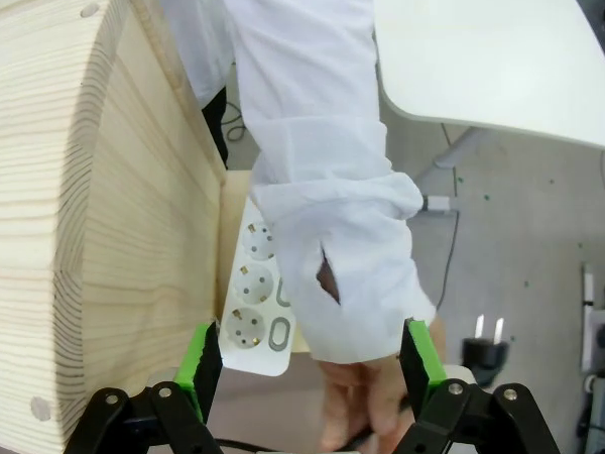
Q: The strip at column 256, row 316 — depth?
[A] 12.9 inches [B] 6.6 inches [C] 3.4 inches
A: [A] 12.9 inches
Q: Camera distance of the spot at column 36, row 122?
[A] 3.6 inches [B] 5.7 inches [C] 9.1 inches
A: [A] 3.6 inches
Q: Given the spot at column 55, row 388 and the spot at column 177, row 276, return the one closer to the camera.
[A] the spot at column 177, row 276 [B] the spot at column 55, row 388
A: [B] the spot at column 55, row 388
